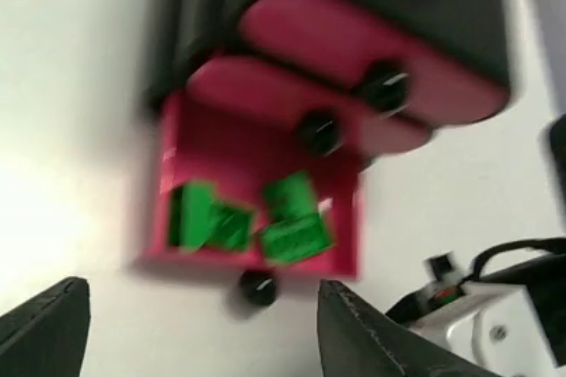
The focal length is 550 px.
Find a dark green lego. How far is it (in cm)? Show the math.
Location: (292, 241)
Opposite edges: (291, 220), (301, 260)
Size in the image = √((301 - 291)² + (260 - 220)²) = 41 px
Physical size ≈ 3.1 cm
Distance = focal length × physical size / size in the image = 550 × 3.1 / 41 = 41.6 cm
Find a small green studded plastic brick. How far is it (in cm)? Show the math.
Location: (292, 199)
Opposite edges: (268, 205), (313, 190)
Size in the image = √((313 - 268)² + (205 - 190)²) = 47 px
Physical size ≈ 3.6 cm
Distance = focal length × physical size / size in the image = 550 × 3.6 / 47 = 42.1 cm
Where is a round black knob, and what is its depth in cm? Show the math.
Location: (257, 286)
Opposite edges: (240, 288), (276, 288)
Size in the image = 276 - 240 = 36 px
Physical size ≈ 2.6 cm
Distance = focal length × physical size / size in the image = 550 × 2.6 / 36 = 39.7 cm
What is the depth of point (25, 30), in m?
0.371
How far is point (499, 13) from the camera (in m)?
0.333
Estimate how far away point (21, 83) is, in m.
0.362
